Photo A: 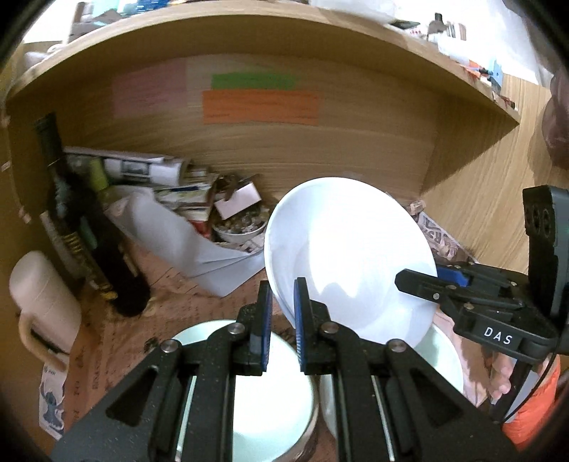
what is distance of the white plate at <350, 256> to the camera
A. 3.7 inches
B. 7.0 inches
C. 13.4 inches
B

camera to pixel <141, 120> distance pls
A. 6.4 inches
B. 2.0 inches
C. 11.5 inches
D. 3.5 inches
C

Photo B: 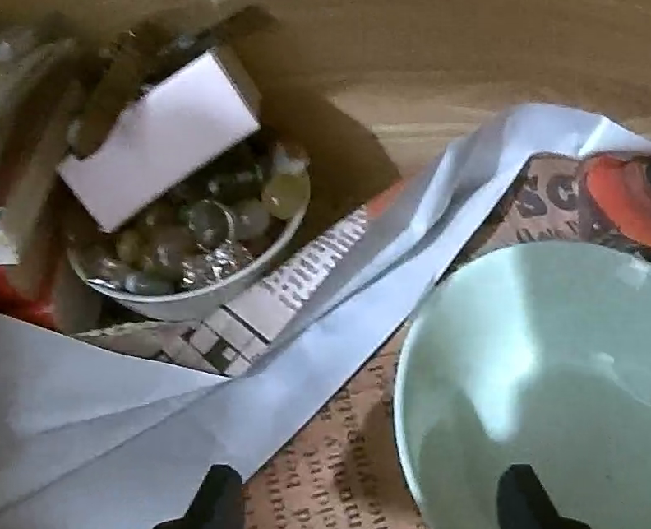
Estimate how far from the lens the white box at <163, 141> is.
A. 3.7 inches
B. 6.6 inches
B

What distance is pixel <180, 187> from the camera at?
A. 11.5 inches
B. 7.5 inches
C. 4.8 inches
B

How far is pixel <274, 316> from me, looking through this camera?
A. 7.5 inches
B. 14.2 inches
A

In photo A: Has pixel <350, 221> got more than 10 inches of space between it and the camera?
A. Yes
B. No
B

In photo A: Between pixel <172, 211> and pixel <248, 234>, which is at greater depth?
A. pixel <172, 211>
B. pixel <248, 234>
B

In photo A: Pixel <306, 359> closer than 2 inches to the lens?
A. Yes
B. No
B

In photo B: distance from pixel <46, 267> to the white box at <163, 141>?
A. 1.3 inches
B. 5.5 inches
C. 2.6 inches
C

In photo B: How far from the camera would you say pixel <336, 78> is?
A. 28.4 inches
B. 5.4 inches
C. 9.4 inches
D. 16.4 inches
C

